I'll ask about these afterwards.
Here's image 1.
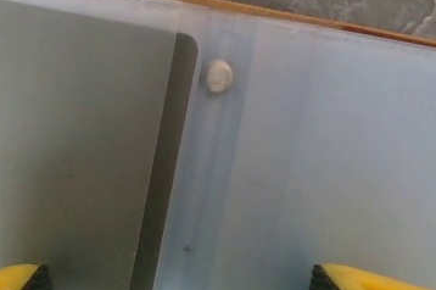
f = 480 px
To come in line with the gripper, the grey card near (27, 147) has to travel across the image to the right.
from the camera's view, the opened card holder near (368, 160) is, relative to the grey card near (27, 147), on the right.
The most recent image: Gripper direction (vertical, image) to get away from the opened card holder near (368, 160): down.
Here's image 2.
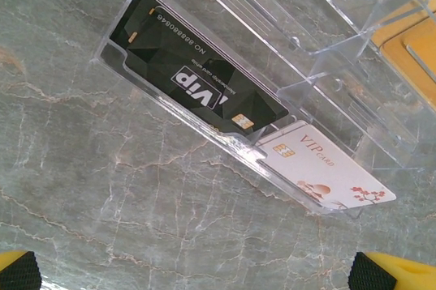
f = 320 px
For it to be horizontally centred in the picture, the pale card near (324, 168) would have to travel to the left.
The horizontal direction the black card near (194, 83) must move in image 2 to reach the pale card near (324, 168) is right.
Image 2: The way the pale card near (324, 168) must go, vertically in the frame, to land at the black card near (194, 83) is up.
